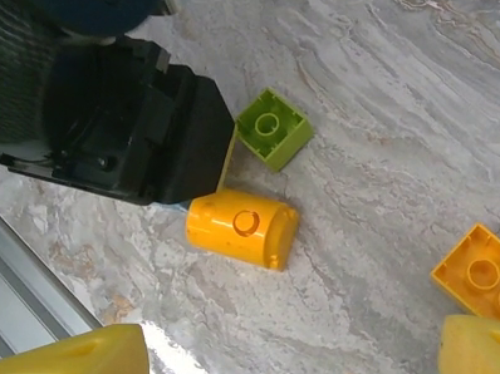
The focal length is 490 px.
If a tool sweeps the orange lego at [493, 283] leftward in the camera image, does the orange lego at [493, 283] get closer to the green brick at [273, 128]?
yes
Rotate the picture 90 degrees anticlockwise: which edge, top or bottom, is the orange lego at [493, 283] now closer to?
top
If you crop this photo from the bottom edge upward, is the green brick at [273, 128] the last of the two to be cut away, compared with the orange lego at [493, 283]?
yes
